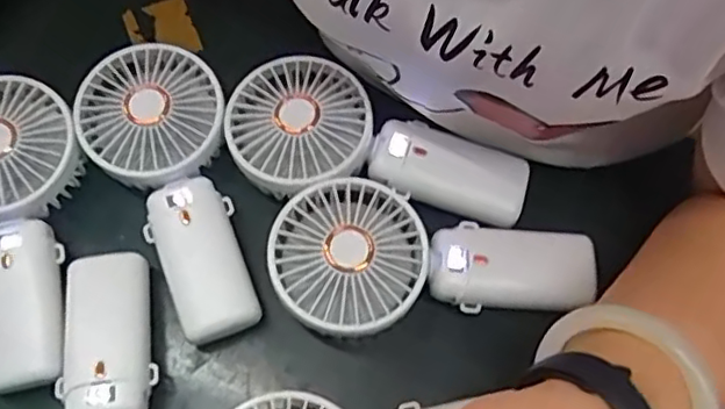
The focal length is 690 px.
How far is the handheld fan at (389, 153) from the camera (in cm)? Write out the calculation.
Edges: (224, 121), (529, 165)
Real size ≈ 18.6 cm
Size in pixels = √((529 - 224)² + (165 - 121)²) = 308 px
Depth = focal length × real size / size in pixels = 690 × 18.6 / 308 = 41.7 cm
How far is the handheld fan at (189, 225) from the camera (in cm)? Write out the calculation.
Edges: (128, 46), (226, 337)
Real size ≈ 18.6 cm
Size in pixels = √((226 - 128)² + (337 - 46)²) = 307 px
Depth = focal length × real size / size in pixels = 690 × 18.6 / 307 = 41.8 cm
